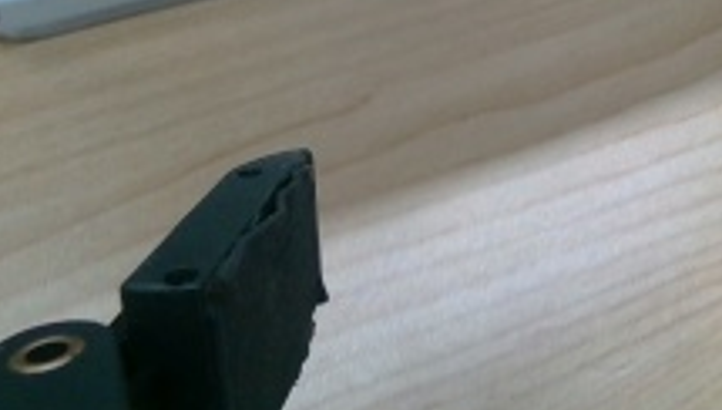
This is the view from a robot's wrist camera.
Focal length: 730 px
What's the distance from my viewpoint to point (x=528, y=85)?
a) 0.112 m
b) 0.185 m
b
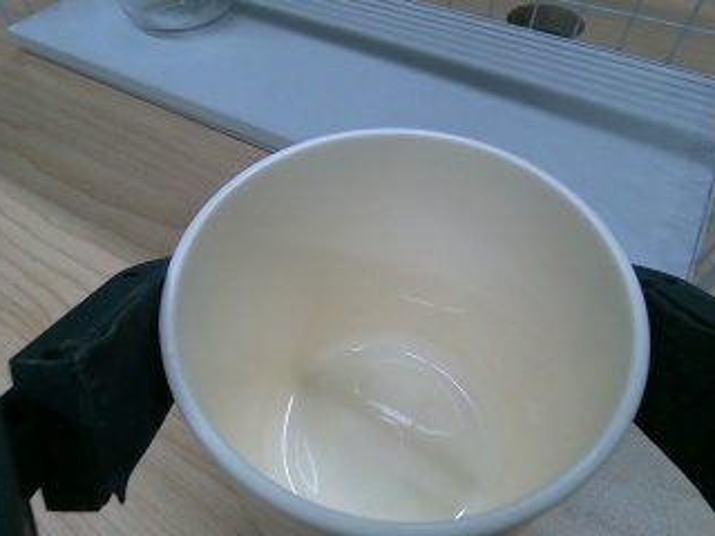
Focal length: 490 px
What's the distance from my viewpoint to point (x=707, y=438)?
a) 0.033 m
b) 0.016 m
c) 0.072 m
c
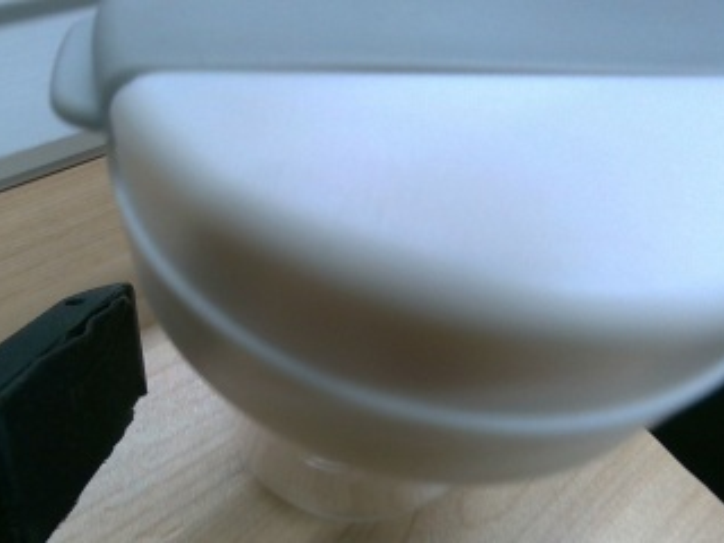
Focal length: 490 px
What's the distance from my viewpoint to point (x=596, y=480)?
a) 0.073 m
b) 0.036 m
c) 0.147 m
c
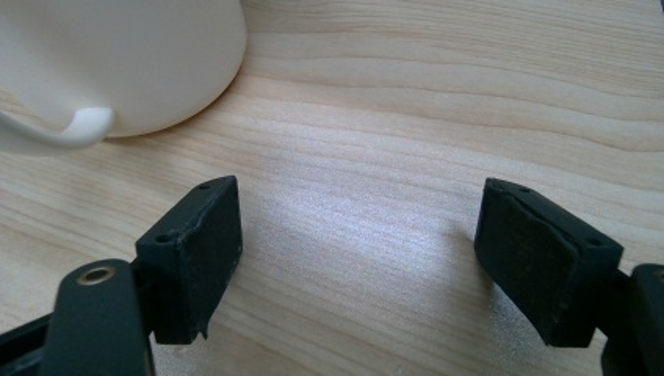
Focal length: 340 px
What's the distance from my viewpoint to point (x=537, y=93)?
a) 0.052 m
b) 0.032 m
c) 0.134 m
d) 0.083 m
c
